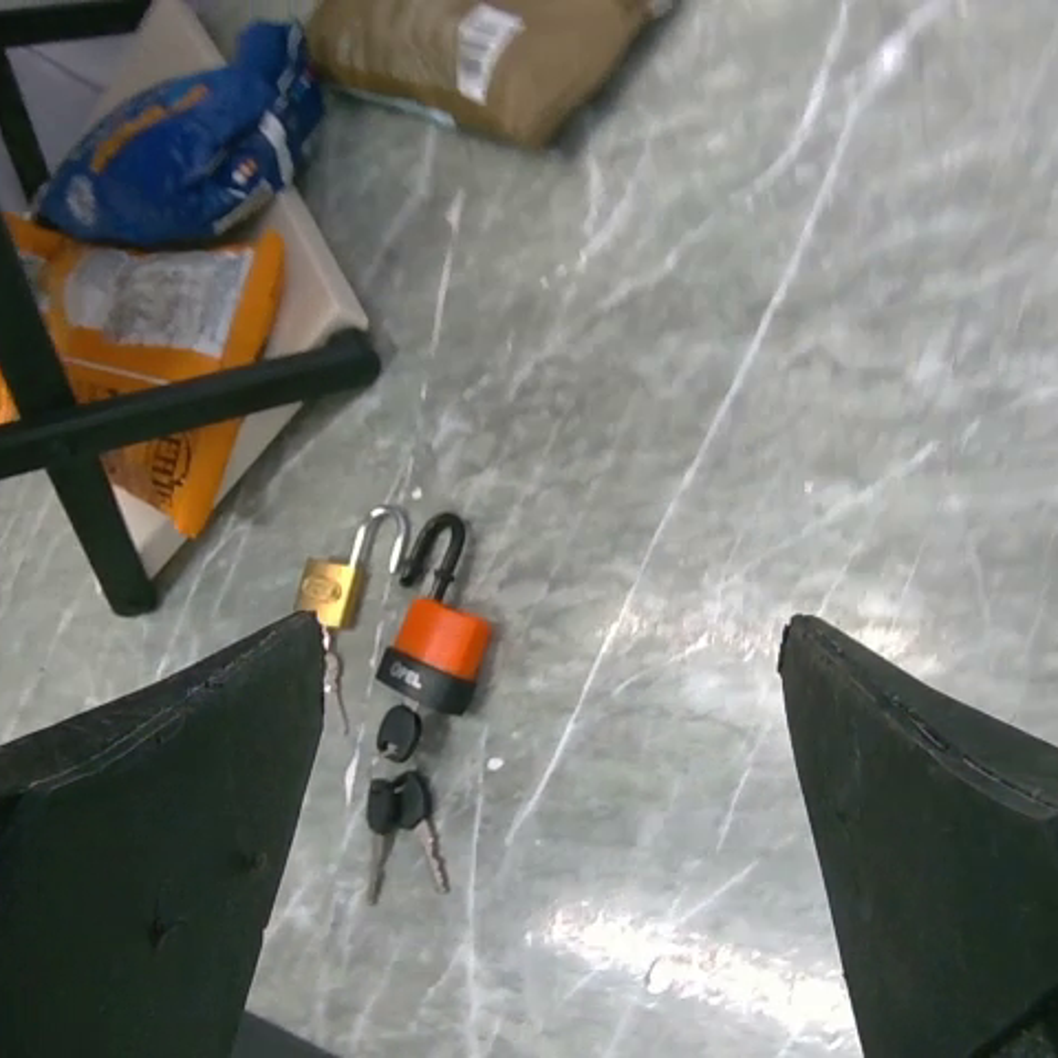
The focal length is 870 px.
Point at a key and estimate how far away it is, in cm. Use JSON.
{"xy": [402, 726], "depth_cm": 37.8}
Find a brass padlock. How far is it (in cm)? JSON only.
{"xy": [329, 589], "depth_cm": 43.6}
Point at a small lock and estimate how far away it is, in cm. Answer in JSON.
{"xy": [430, 662], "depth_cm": 36.9}
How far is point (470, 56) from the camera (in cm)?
44.8
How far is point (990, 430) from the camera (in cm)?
28.7
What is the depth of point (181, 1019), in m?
0.096
